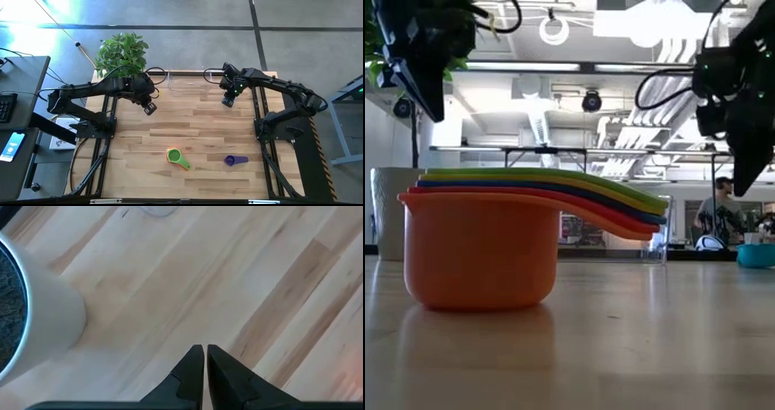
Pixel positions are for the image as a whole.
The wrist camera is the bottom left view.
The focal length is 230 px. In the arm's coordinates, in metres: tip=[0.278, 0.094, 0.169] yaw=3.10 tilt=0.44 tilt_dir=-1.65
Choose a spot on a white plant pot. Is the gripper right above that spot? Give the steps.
White plant pot: at (2, 315)
Spot straight below the gripper: (191, 344)
Error right in the image ≈ -0.147 m
Error up in the image ≈ 0.025 m
Image right, in the arm's axes = (cos(yaw), sin(yaw)) = (cos(3.10), sin(3.10)) = (-0.999, 0.042)
Image up, in the arm's axes = (-sin(yaw), cos(yaw)) = (-0.042, -0.999)
Move = error right · image right + error up · image up = -0.147 · (-0.999, 0.042) + 0.025 · (-0.042, -0.999) = (0.146, -0.031) m
Goal = tip + move = (0.278, 0.094) + (0.146, -0.031) = (0.424, 0.063) m
Distance to move = √(0.146² + (-0.031)²) = 0.149 m
Lined up (within 0.02 m)? 0.149 ≥ 0.02, so no
